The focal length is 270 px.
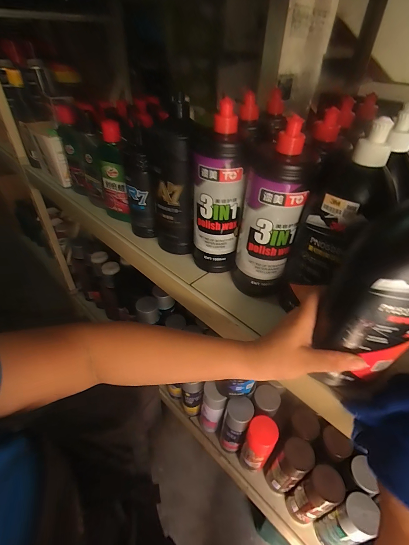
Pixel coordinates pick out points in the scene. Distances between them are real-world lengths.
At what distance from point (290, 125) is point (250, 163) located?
6.1 centimetres

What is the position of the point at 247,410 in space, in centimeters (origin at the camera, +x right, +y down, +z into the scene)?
(10.1, 32.1, 63.4)

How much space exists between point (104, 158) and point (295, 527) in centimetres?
89.9

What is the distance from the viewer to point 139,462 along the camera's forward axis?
0.53 metres

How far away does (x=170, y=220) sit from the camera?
456 millimetres

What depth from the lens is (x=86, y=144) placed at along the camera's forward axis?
0.55m

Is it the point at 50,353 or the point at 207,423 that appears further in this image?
the point at 207,423

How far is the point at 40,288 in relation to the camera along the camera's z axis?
1.88 meters

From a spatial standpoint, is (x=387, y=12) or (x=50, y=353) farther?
(x=387, y=12)

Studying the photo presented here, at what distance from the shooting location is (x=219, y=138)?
1.104 ft

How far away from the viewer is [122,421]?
52.7 cm

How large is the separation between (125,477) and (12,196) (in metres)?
1.42

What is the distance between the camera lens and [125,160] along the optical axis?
0.46 metres

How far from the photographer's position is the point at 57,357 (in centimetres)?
28.9

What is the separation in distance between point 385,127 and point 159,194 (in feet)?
1.00

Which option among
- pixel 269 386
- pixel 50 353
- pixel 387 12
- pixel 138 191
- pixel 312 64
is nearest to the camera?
pixel 50 353

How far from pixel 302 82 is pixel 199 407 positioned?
3.310ft

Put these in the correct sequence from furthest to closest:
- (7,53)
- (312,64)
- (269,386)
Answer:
(312,64) > (7,53) > (269,386)

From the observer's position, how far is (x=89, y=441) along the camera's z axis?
0.47 metres

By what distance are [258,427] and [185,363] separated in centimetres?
39.1

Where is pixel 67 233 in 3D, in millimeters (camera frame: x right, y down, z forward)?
(-562, -160, 1117)

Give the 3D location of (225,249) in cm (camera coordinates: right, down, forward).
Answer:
(3.3, -3.6, 42.6)

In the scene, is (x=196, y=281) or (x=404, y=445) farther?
(x=196, y=281)
